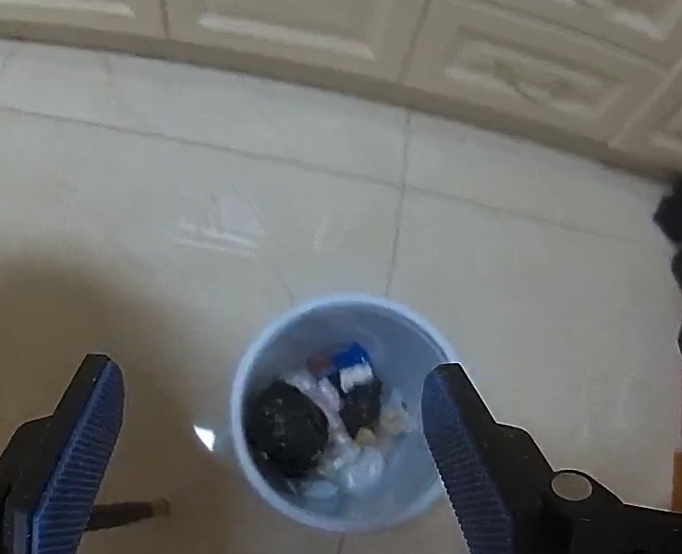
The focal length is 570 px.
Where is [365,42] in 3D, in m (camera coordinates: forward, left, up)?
(0.828, -0.043, 0.353)

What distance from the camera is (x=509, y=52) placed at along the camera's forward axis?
2.586 feet

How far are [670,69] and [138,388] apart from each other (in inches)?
35.80

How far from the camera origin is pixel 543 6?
689mm

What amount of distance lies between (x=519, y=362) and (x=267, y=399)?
444 mm

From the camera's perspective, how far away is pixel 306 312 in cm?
57.6

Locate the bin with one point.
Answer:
(360,511)

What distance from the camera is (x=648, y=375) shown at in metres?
0.898

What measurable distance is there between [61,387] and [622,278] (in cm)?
93.2

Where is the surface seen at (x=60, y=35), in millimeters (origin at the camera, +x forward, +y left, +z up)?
(891, 502, 435)

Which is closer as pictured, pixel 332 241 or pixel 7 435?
pixel 7 435

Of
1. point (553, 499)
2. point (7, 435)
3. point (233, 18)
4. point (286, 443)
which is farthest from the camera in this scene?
point (233, 18)

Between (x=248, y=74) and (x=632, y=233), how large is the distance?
76.4 cm

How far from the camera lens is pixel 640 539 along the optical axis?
75mm

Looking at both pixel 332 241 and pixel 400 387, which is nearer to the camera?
pixel 400 387

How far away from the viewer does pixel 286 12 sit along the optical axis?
0.791 metres

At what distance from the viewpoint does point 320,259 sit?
86.9cm

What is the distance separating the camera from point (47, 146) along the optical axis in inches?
33.62
